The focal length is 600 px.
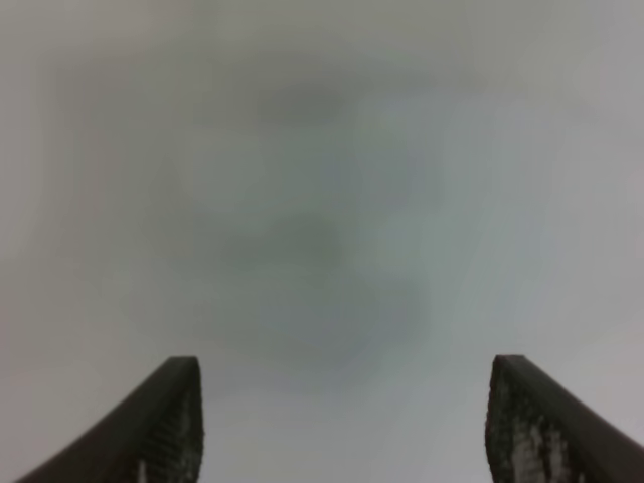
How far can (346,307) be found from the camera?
22.1 cm

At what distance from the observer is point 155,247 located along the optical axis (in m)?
0.23

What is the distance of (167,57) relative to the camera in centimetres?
24.0

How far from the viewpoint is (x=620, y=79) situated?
0.734 feet

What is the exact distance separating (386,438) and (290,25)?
15.9cm

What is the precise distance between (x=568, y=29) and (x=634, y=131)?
0.04 m

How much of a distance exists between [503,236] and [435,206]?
27 mm

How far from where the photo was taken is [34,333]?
0.23m

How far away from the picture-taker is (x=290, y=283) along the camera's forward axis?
0.22m

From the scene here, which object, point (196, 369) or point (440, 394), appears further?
point (440, 394)

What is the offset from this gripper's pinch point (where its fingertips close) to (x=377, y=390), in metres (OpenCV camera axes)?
(0.016, 0.021, 0.097)

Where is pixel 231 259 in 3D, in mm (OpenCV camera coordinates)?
(-33, 5, 227)

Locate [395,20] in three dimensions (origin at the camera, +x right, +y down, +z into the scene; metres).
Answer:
(0.029, -0.086, 0.234)

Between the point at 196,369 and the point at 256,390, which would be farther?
the point at 256,390

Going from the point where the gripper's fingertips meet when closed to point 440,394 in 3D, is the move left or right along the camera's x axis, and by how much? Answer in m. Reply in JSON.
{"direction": "right", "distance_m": 0.038}

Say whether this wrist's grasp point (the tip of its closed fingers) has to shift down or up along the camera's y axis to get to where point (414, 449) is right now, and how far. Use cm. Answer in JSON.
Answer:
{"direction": "down", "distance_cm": 4.1}

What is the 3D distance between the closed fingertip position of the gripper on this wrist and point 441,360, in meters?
0.10

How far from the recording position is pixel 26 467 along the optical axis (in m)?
0.22

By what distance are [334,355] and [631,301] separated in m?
0.10

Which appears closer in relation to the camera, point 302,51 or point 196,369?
point 196,369

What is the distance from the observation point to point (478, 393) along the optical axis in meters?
0.21

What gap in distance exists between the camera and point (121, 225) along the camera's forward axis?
0.23 metres

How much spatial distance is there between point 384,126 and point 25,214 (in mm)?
142

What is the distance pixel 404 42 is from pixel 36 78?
14.5cm

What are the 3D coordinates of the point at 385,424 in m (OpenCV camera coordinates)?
(0.023, 0.063, 0.215)
